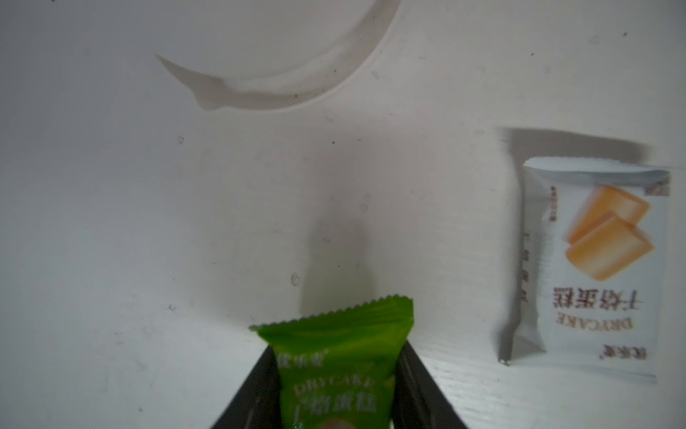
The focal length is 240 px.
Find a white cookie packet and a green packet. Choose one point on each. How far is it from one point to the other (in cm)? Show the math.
White cookie packet: at (594, 258), depth ≈ 8.9 cm
Green packet: at (334, 386), depth ≈ 7.2 cm
Difference in the image plane ≈ 10.1 cm
Depth difference = 8.9 − 7.2 = 1.7 cm
Straight-line distance = √(difference in the image plane² + depth difference²) = √(10.1² + 1.7²) = 10.2 cm
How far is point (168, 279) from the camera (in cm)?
11.8
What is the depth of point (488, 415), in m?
0.11
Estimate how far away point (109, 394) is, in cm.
12.3
